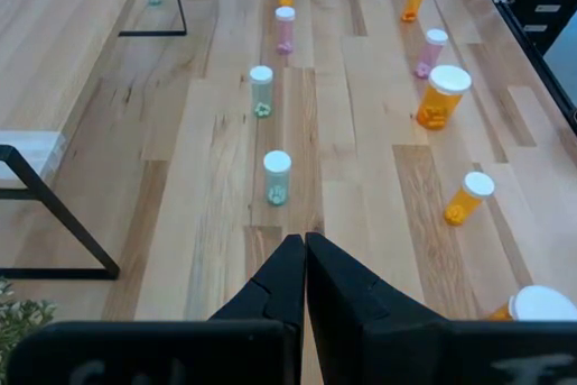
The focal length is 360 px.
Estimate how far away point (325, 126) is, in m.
0.459
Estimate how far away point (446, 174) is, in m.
0.414
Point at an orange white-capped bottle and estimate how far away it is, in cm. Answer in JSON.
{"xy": [475, 190], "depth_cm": 33.0}
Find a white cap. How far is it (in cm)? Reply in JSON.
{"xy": [538, 304], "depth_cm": 26.5}
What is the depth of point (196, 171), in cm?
41.9
